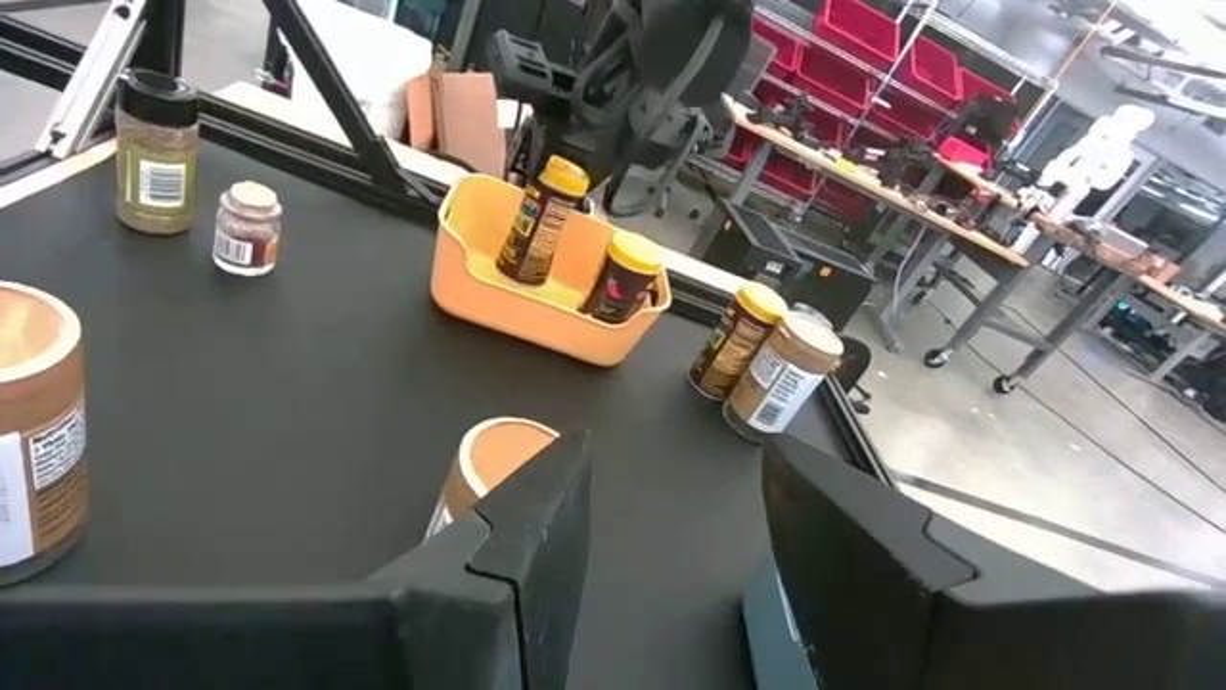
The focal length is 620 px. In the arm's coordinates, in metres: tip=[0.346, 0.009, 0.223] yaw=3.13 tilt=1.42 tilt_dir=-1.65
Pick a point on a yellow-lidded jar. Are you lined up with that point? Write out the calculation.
Yellow-lidded jar: pixel (633, 267)
Spot straight below the gripper: below the image
Gap right in the image ≈ 0.051 m
Gap up in the image ≈ 0.388 m
Image right, in the arm's axes = (cos(yaw), sin(yaw)) = (cos(3.13), sin(3.13)) = (-1.000, 0.012)
Image up, in the arm's axes = (-sin(yaw), cos(yaw)) = (-0.012, -1.000)
Move = gap right × image right + gap up × image up = 0.051 × (-1.000, 0.012) + 0.388 × (-0.012, -1.000) = (-0.056, -0.387) m
Target = tip + move = (0.346, 0.009) + (-0.056, -0.387) = (0.290, -0.378) m
Length of the move = √((-0.056)² + (-0.387)²) = 0.391 m
Lined up (within 0.02 m)? 0.391 ≥ 0.02, so no
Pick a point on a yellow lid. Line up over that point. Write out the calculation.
Yellow lid: pixel (564, 175)
Spot straight below the gripper: below the image
Gap right in the image ≈ -0.026 m
Gap up in the image ≈ 0.418 m
Image right, in the arm's axes = (cos(yaw), sin(yaw)) = (cos(3.13), sin(3.13)) = (-1.000, 0.012)
Image up, in the arm's axes = (-sin(yaw), cos(yaw)) = (-0.012, -1.000)
Move = gap right × image right + gap up × image up = -0.026 × (-1.000, 0.012) + 0.418 × (-0.012, -1.000) = (0.021, -0.418) m
Target = tip + move = (0.346, 0.009) + (0.021, -0.418) = (0.367, -0.409) m
Length of the move = √(0.021² + (-0.418)²) = 0.419 m
Lined up to begin with (within 0.02 m)? 0.419 ≥ 0.02, so no
